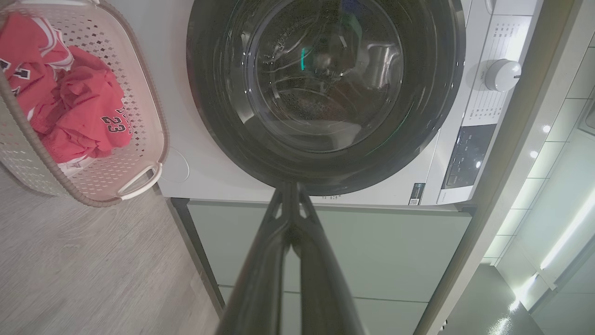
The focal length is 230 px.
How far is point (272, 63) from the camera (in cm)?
47.5
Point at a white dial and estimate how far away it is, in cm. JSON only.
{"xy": [503, 75], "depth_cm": 40.1}
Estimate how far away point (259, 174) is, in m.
0.52
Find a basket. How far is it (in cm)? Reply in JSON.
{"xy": [94, 27], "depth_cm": 36.8}
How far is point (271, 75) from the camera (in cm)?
48.6
